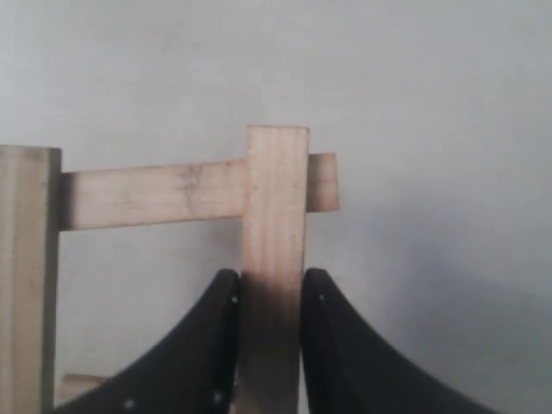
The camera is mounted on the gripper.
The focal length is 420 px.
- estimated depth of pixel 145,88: 22.3 cm
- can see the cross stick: yep
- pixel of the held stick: 276,224
